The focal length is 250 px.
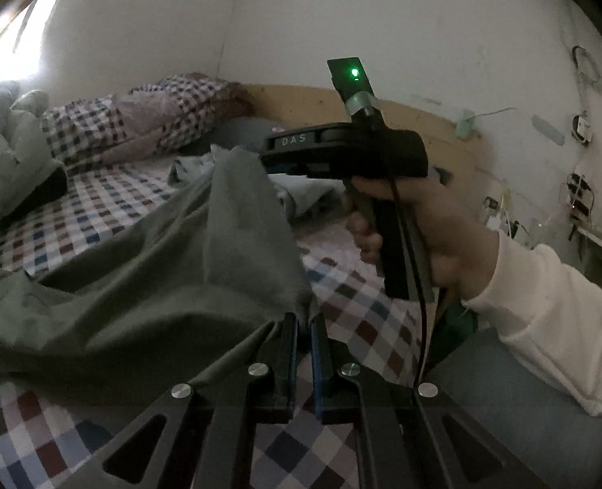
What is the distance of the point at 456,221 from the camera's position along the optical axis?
15.4 centimetres

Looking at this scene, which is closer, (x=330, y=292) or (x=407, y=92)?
(x=330, y=292)

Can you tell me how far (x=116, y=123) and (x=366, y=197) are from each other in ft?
2.90

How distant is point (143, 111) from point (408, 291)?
986 millimetres

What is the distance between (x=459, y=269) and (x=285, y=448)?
19.5 centimetres

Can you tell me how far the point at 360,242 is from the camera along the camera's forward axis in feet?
0.65

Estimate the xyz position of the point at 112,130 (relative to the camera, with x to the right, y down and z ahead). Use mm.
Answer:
(-627, -393, 590)

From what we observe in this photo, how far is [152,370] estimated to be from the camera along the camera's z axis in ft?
0.44

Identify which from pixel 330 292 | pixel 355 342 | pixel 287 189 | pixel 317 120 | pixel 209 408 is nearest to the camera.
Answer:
pixel 209 408

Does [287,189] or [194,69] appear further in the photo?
[194,69]

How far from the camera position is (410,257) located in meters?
0.17

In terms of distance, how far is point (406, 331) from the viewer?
11.67 inches

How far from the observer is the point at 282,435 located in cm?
15.5

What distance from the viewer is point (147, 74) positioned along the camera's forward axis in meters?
0.93

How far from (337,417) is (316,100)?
46.80 inches

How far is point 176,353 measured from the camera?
0.14 metres

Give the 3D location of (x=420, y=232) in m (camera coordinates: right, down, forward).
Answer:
(0.092, -0.010, 0.177)

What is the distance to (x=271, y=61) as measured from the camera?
109.0cm

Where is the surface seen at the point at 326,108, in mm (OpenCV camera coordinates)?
(111, -613, 998)

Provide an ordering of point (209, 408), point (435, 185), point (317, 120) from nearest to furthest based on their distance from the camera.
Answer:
point (209, 408), point (435, 185), point (317, 120)

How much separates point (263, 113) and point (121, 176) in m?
0.83

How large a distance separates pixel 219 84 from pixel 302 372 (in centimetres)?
116.7

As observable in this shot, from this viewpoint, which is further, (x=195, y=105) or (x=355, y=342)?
(x=195, y=105)
